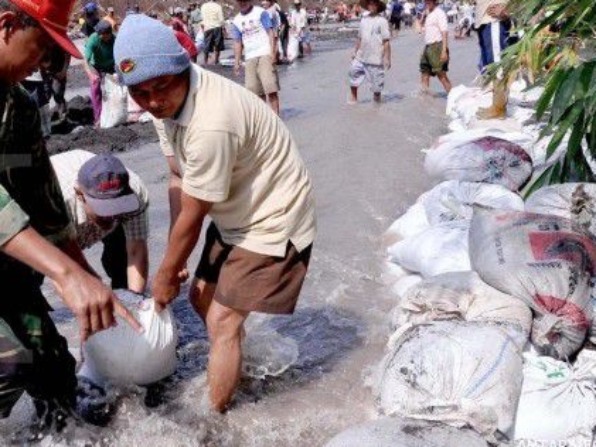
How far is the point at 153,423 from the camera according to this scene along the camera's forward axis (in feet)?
8.80

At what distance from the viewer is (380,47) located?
354 inches

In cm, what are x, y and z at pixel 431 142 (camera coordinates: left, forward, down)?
(-124, 722, -76)

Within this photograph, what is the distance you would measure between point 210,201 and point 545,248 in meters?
1.30

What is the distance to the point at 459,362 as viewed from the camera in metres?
2.32

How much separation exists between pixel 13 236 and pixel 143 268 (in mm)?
1388

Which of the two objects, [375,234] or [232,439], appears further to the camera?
[375,234]

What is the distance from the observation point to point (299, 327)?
359cm

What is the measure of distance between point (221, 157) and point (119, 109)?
6378mm

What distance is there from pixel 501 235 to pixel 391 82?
29.4 feet

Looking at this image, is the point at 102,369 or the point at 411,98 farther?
the point at 411,98

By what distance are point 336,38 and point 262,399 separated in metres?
21.3

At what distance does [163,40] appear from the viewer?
2.13m

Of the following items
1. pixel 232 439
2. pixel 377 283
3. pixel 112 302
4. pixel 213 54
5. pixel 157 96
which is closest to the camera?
pixel 112 302

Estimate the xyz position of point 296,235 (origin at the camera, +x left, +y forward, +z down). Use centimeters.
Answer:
(1, 254, 4)

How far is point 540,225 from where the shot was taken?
9.65ft

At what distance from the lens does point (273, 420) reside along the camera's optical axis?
2.79m

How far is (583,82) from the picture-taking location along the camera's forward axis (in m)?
3.10

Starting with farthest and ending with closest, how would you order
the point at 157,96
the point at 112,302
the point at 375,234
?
1. the point at 375,234
2. the point at 157,96
3. the point at 112,302

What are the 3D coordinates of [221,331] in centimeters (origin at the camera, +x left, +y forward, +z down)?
(26, 261, 37)

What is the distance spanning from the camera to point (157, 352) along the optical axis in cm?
268

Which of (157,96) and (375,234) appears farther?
(375,234)

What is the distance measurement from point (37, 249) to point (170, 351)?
3.74ft
